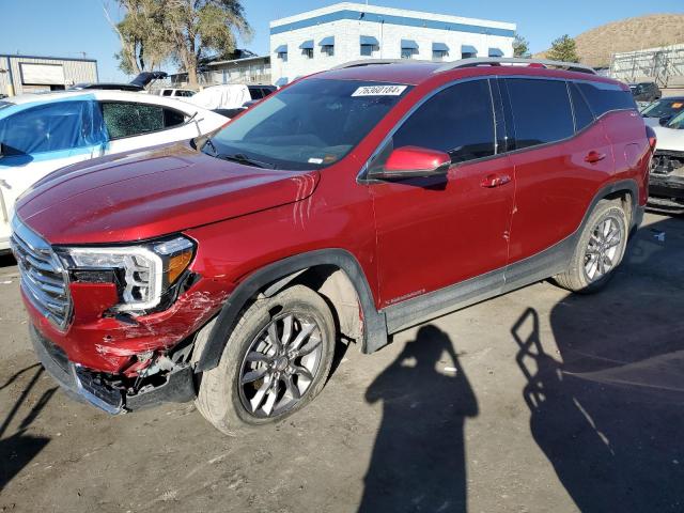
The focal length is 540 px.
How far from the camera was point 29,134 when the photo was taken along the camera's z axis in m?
5.48

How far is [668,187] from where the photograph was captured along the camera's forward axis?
7.38m

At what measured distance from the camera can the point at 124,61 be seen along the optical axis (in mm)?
53969

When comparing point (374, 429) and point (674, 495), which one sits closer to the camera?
point (674, 495)

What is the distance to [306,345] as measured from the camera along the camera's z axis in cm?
314

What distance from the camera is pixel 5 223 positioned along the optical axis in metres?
5.26

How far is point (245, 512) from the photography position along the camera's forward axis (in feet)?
8.04

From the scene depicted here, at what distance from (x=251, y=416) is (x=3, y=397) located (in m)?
1.65

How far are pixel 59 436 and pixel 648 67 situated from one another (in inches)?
1775

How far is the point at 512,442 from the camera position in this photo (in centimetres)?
293

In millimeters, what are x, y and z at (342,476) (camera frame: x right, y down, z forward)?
(3, 1090, 2684)

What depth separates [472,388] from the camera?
3.46 metres

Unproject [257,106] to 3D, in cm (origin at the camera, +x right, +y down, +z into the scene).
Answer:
(-66, -117, 422)

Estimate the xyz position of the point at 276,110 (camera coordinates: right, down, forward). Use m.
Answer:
(-0.48, -1.07, 3.95)

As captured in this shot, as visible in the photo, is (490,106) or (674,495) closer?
(674,495)

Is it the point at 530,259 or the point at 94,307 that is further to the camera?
the point at 530,259

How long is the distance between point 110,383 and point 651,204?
7591 millimetres

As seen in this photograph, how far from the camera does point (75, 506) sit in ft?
8.16

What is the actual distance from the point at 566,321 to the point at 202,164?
125 inches

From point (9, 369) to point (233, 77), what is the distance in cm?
5174

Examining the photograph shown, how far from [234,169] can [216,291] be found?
85 cm

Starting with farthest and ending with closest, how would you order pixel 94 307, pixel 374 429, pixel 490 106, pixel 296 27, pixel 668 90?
pixel 296 27
pixel 668 90
pixel 490 106
pixel 374 429
pixel 94 307

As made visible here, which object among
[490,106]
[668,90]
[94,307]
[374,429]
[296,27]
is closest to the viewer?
[94,307]
